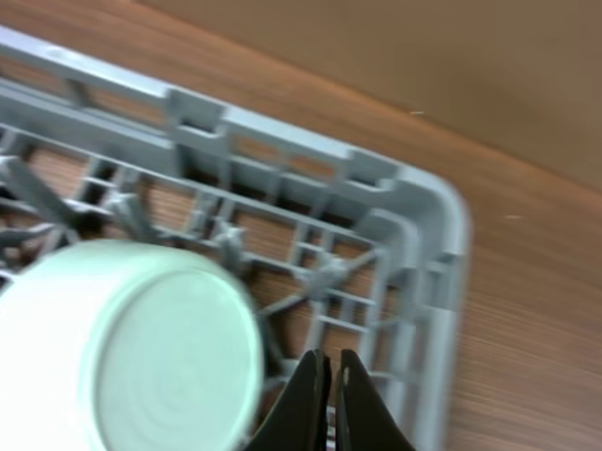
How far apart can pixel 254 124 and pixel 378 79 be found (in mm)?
162

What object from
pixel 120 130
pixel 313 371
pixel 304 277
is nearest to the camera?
pixel 313 371

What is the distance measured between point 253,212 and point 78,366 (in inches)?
6.60

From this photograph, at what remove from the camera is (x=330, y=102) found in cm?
34.4

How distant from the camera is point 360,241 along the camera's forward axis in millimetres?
291

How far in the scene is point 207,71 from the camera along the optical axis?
0.334m

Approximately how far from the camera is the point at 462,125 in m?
0.347

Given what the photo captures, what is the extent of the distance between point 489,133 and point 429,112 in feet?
0.182

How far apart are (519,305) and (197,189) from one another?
0.850 ft

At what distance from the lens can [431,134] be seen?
351 mm

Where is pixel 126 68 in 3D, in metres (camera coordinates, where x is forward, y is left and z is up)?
(0.324, 0.131, 0.119)

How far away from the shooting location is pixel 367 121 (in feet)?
1.129

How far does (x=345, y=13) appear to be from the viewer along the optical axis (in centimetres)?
28.6

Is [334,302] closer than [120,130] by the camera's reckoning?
No

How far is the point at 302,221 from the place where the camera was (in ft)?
0.947

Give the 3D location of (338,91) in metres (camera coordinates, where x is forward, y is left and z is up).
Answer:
(0.349, -0.032, 0.114)

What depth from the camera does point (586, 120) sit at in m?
0.297

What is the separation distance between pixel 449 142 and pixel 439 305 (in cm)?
19.7

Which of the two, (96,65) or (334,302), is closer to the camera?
(96,65)

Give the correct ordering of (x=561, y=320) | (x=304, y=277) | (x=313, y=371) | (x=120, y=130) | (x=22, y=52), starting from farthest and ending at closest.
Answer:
(x=561, y=320) → (x=304, y=277) → (x=120, y=130) → (x=22, y=52) → (x=313, y=371)

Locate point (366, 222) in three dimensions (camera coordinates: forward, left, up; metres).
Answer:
(0.268, -0.043, 0.002)

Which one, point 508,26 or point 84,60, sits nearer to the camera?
point 84,60

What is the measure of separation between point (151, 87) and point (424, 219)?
161 mm
